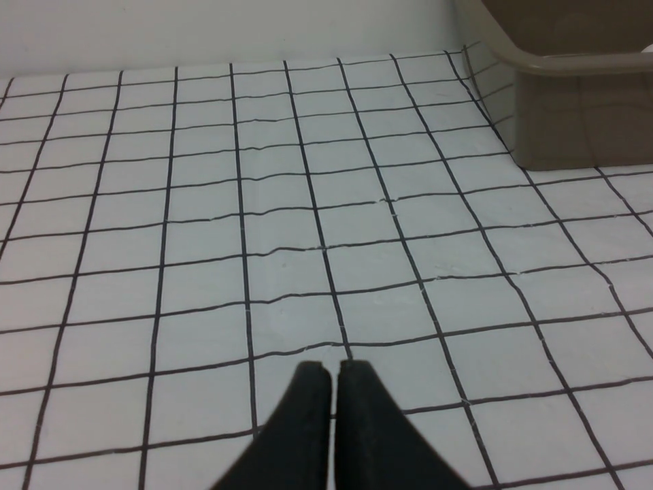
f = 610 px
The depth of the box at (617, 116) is 383mm.
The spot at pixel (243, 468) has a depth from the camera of 78mm.
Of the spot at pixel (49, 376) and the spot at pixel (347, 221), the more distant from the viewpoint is the spot at pixel (347, 221).
